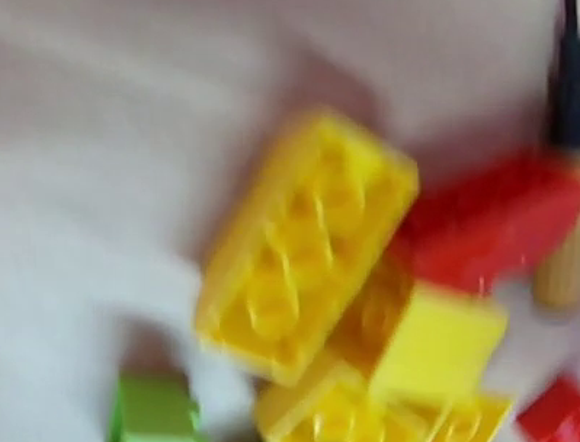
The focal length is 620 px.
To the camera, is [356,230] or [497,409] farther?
[497,409]

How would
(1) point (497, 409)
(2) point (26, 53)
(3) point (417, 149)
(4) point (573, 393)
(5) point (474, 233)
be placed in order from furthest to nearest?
1. (4) point (573, 393)
2. (1) point (497, 409)
3. (3) point (417, 149)
4. (5) point (474, 233)
5. (2) point (26, 53)

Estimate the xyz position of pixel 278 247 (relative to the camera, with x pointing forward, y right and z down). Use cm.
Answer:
(15.2, -0.3, 0.7)

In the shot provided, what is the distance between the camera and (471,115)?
0.593 feet

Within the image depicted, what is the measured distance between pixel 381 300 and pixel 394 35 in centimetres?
7.3

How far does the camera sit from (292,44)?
0.510 feet

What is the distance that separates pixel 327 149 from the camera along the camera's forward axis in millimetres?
147

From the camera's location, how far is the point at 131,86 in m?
0.146

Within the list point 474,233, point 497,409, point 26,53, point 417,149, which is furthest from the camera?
point 497,409

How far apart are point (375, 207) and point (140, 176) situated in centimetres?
6.1

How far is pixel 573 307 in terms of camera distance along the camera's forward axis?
194 mm

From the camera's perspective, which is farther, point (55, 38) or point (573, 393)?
point (573, 393)

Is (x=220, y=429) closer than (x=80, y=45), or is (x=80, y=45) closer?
(x=80, y=45)

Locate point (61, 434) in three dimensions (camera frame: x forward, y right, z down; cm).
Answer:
(17.3, -6.9, 6.7)

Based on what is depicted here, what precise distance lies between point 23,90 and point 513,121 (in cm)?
14.7

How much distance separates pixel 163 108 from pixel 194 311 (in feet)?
0.176

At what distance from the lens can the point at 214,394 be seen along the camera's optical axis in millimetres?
185

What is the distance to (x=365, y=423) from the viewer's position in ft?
0.596

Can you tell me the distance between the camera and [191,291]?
0.170 meters

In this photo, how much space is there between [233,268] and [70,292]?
0.155ft

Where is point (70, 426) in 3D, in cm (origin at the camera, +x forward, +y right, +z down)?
(17.3, -6.6, 6.4)

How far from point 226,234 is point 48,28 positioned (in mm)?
72

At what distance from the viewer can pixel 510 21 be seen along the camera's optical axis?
175 millimetres
